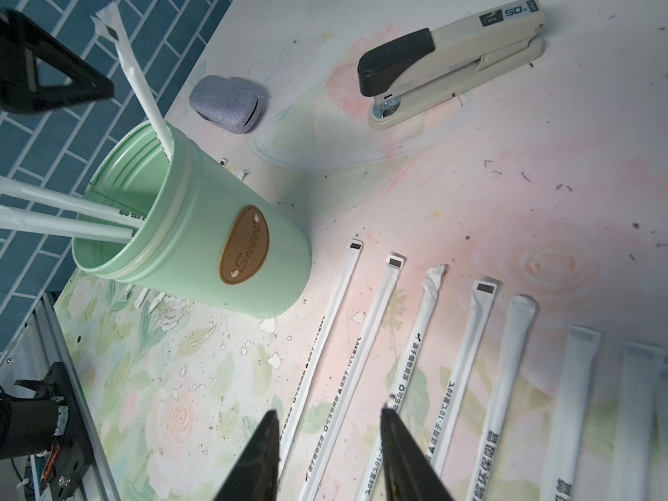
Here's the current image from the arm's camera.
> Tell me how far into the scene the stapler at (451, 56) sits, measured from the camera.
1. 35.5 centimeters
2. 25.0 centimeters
2
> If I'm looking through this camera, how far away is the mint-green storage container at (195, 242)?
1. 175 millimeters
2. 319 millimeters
1
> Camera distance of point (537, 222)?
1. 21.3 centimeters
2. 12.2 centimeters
1
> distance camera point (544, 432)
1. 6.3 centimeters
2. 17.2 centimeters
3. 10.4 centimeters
2
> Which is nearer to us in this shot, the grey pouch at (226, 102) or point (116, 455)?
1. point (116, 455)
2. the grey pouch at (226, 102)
1
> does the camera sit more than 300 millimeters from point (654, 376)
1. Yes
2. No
2
